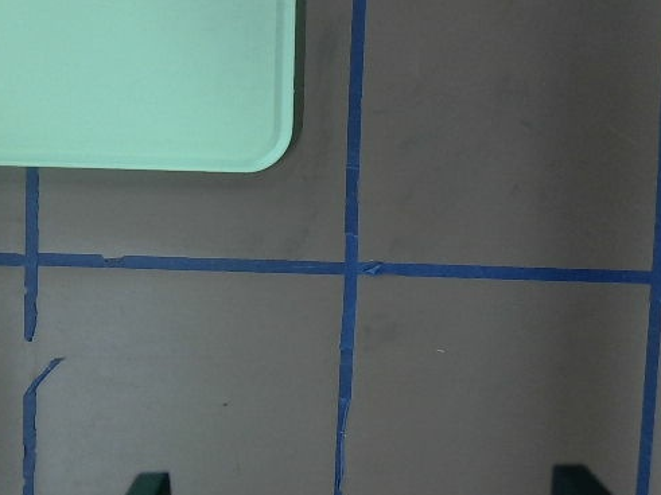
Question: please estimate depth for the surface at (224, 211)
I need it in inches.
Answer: 18.8

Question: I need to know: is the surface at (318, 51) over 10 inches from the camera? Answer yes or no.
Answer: yes

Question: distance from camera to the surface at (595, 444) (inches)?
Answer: 19.7

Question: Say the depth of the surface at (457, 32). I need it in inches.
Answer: 18.8

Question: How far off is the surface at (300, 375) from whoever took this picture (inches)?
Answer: 19.2

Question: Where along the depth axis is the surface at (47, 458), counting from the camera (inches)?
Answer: 18.9

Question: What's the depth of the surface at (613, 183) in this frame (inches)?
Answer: 19.3

